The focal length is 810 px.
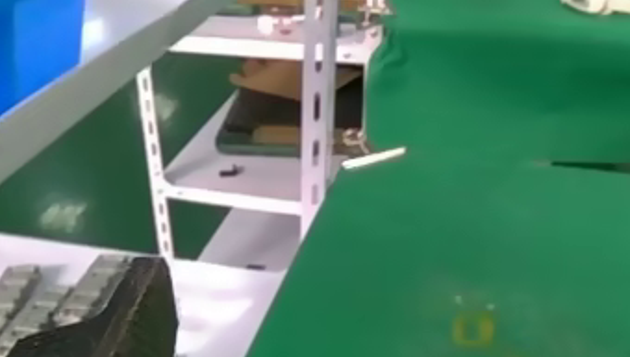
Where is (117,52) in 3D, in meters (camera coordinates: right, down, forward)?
(-0.087, -0.055, 0.369)

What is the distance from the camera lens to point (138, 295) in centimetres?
14.1

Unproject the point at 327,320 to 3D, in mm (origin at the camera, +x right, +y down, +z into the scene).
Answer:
(11, 113, 631)

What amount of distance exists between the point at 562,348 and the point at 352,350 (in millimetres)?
159

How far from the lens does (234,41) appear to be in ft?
5.04

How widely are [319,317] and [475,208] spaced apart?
224 millimetres

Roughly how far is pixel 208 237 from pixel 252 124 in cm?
36.8

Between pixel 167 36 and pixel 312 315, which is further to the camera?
pixel 312 315

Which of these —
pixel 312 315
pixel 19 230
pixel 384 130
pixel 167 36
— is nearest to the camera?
pixel 167 36

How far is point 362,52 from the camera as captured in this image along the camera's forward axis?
57.49 inches

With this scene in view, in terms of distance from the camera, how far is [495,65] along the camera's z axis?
131.7 cm

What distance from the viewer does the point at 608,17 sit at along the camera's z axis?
1335mm

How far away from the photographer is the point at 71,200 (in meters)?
2.30

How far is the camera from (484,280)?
2.206 feet

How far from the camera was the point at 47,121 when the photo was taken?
0.33 meters

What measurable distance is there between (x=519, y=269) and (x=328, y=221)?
184 millimetres

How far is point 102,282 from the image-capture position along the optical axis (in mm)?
857

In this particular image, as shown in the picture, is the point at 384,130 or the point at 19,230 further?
the point at 19,230

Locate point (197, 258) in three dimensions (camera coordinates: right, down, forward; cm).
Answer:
(-29.1, 20.3, 204.2)

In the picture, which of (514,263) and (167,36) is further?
(514,263)

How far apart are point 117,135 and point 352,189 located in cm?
195.8

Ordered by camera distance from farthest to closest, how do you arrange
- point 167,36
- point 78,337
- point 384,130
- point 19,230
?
point 19,230, point 384,130, point 167,36, point 78,337

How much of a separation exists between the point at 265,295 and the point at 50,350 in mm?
736
